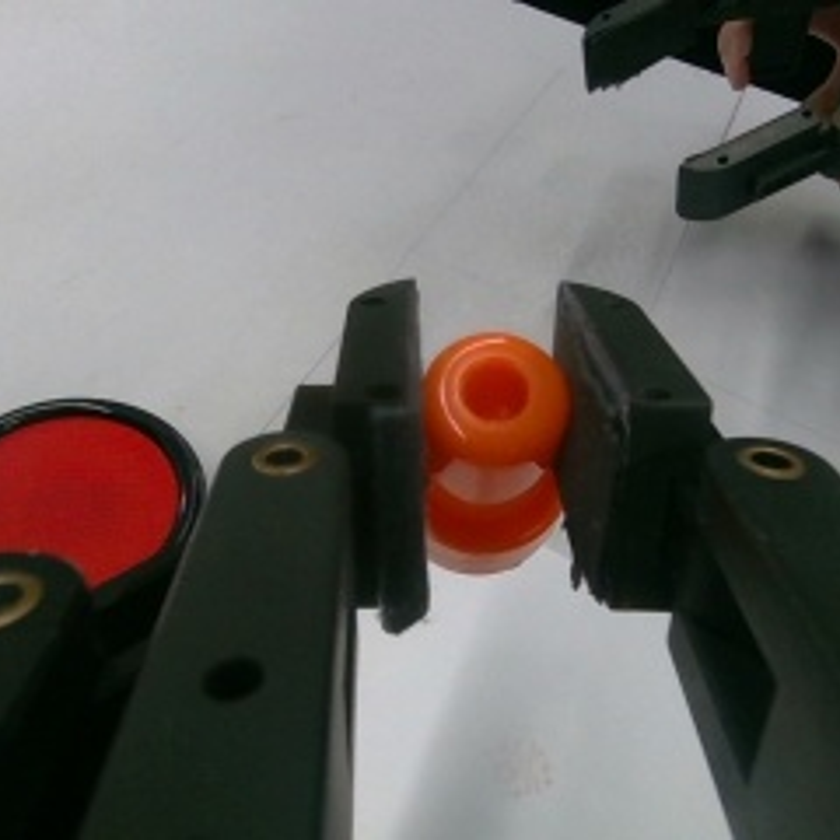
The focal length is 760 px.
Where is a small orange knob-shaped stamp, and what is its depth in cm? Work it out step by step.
Location: (491, 379)
Edges: (497, 334), (497, 568)
Apparent size = 568 − 334 = 234 px
True size ≈ 3.4 cm
Depth = focal length × true size ÷ apparent size = 760 × 3.4 ÷ 234 = 11.0 cm
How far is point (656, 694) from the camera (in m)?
0.196
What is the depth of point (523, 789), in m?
0.176
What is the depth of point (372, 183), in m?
0.312
